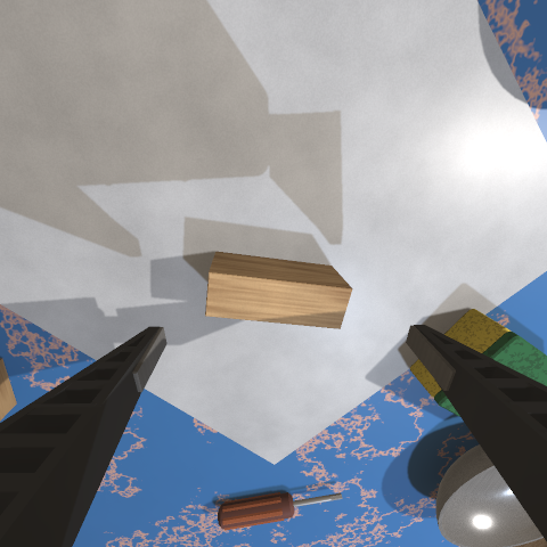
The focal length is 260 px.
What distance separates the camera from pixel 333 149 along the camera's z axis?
12.9cm

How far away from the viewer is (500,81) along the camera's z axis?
126 mm

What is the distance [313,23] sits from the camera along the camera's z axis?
10.9cm

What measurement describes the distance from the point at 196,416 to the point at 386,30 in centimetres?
24.5

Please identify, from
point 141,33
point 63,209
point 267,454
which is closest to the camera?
point 141,33

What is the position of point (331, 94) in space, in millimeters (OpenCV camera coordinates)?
(26, -82, 120)

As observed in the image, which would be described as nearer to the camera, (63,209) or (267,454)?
(63,209)

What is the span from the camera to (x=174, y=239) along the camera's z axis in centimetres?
13.6

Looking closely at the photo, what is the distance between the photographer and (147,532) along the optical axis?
238mm

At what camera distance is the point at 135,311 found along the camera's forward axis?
150 mm

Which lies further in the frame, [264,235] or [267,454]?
[267,454]

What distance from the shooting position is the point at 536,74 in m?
0.13

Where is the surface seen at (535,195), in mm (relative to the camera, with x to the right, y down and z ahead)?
(142, -43, 150)

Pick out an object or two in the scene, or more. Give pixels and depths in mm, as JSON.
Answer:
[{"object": "block", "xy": [276, 291], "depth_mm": 119}, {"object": "screwdriver", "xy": [263, 509], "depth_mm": 219}, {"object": "bowl", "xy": [481, 506], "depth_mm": 255}]

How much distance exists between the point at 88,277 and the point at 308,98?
0.15 m

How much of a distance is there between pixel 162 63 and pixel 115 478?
289 millimetres

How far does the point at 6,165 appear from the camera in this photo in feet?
0.38

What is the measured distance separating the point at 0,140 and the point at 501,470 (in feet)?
0.72
